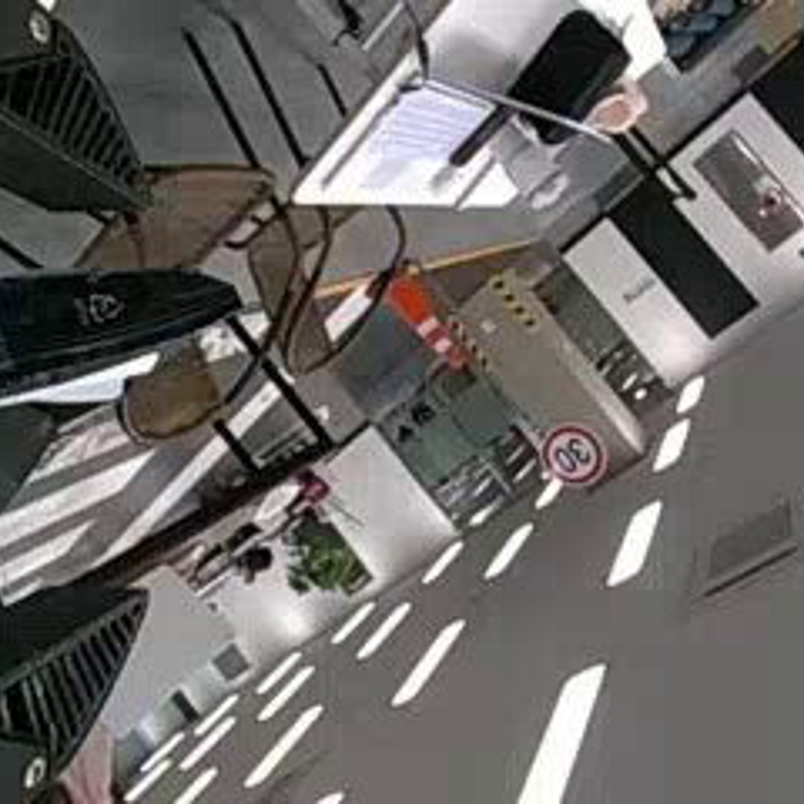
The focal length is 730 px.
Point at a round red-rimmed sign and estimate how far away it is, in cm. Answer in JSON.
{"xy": [574, 450], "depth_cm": 496.1}
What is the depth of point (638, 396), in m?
9.563
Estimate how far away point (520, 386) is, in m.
8.223
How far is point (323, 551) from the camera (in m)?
8.522
